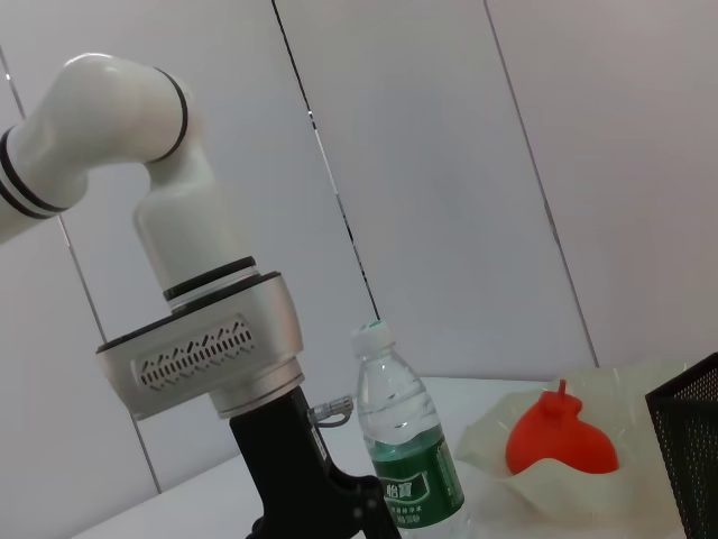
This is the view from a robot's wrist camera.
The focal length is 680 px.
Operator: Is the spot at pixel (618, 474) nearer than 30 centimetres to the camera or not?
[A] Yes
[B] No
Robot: B
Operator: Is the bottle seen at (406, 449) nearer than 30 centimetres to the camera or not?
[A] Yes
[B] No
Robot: B
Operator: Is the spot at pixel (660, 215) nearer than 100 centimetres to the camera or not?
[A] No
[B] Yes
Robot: B
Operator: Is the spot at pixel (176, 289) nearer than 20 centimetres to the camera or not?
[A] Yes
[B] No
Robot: B
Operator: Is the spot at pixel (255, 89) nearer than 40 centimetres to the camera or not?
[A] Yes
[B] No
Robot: B
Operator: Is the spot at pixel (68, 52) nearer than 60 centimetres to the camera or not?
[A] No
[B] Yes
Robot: A
